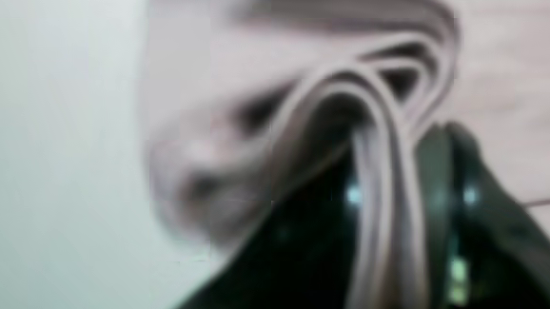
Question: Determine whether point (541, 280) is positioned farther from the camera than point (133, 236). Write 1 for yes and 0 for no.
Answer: 0

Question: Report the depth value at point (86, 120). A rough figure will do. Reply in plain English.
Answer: From the viewpoint of this photo, point (86, 120) is 19 cm away.

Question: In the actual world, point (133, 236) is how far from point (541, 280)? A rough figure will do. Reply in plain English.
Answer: Point (541, 280) lies at a distance from point (133, 236) of about 16 cm.

